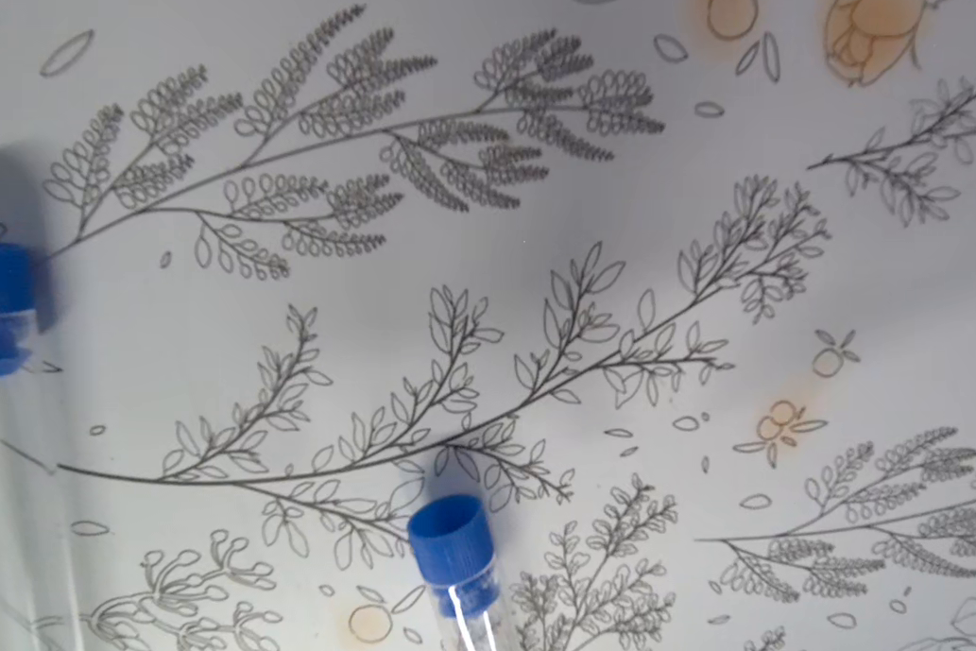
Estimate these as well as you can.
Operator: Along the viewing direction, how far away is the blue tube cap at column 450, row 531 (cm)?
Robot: Around 12.2cm
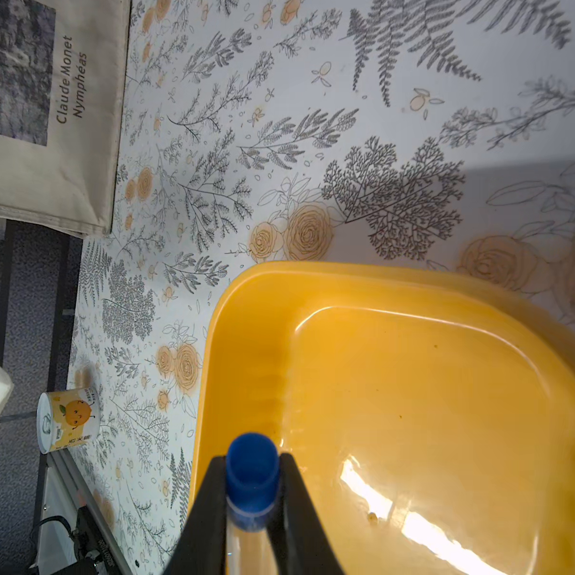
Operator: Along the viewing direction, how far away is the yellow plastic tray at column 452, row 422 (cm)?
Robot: Around 15.1cm
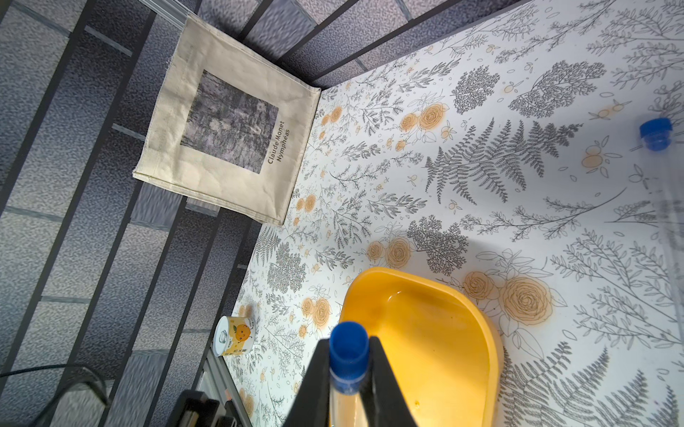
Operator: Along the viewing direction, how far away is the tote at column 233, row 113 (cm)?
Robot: Around 54.0cm
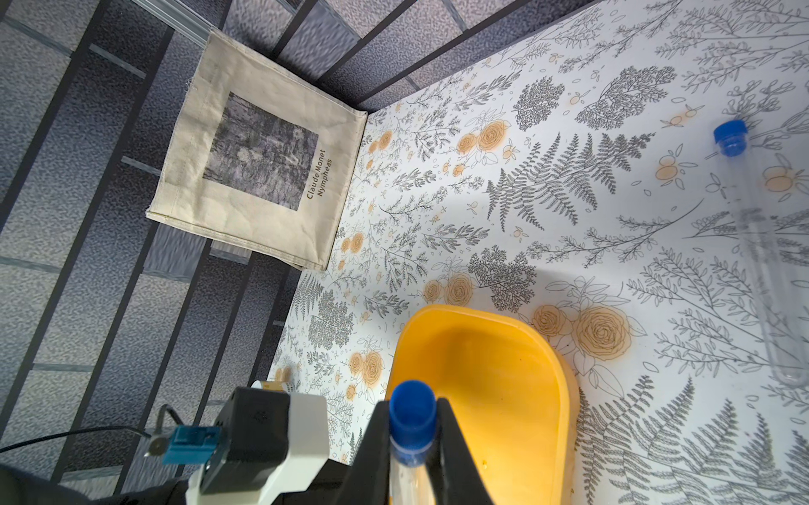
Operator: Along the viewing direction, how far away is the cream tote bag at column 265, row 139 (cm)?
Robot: Around 55.0cm
